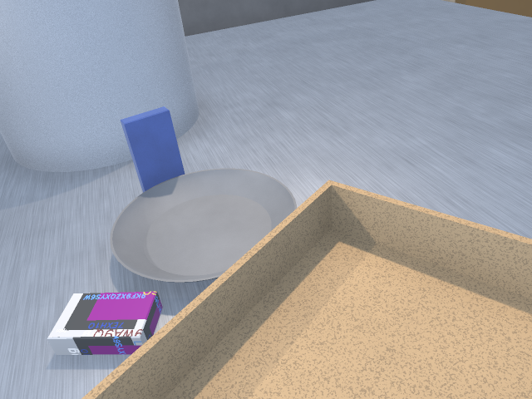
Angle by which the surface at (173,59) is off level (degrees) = 90
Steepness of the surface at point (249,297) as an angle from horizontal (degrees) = 90
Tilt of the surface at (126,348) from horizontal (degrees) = 90
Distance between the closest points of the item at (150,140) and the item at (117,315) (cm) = 13
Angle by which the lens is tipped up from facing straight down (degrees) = 56
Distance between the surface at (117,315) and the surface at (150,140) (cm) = 17
